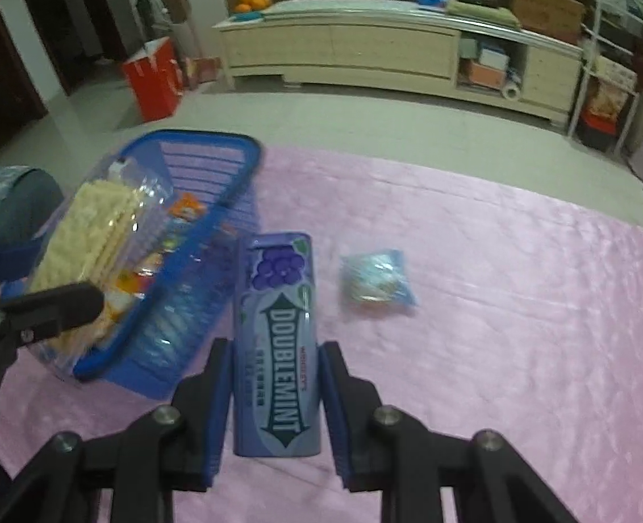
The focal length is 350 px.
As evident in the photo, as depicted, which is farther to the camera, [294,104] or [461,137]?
[294,104]

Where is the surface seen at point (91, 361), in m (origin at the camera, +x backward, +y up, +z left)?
(-0.180, -0.065, 0.144)

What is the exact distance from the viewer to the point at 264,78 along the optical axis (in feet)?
5.544

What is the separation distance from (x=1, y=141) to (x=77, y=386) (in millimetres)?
3274

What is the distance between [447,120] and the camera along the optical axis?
1.322 metres

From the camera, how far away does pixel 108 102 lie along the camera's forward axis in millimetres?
1863

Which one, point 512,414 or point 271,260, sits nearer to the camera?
point 271,260

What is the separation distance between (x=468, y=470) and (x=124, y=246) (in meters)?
0.153

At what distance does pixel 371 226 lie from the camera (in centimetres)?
40.6

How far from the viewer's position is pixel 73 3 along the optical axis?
2.183 m

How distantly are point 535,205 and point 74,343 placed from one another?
0.509 meters

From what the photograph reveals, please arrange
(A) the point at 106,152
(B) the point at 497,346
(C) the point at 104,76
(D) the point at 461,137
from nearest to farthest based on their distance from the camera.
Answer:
1. (B) the point at 497,346
2. (D) the point at 461,137
3. (A) the point at 106,152
4. (C) the point at 104,76

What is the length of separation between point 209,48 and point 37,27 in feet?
5.609

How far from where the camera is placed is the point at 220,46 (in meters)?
1.448

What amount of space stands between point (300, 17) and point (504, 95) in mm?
962

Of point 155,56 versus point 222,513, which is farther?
point 155,56

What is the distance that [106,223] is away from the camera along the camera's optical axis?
13.3 centimetres

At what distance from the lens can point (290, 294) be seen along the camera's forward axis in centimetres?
11.6

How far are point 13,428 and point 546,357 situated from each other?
1.934 feet

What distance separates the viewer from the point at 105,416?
27.1 cm

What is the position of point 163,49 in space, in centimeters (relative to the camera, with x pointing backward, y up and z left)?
(-138.3, 107.6, 76.0)

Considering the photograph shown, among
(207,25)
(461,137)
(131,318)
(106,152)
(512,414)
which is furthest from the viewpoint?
(207,25)

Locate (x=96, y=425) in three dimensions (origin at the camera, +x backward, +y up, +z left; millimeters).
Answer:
(-264, -166, 217)
